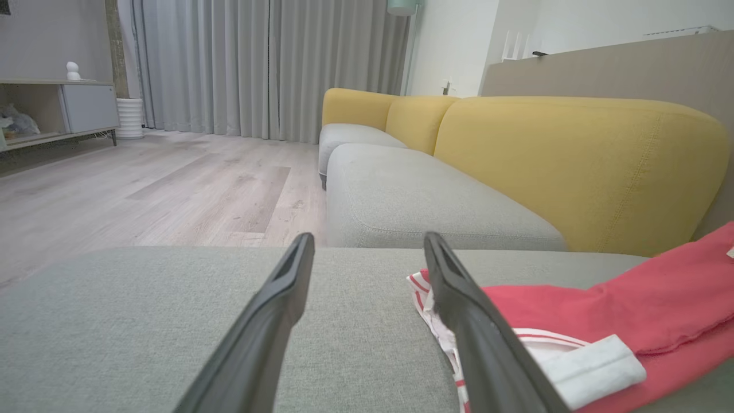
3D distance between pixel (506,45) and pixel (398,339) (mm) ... 1981
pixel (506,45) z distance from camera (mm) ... 1643
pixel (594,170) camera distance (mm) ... 674
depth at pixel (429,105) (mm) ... 1737
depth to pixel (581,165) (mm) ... 712
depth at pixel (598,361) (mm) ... 198
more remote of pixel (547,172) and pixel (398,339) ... pixel (547,172)
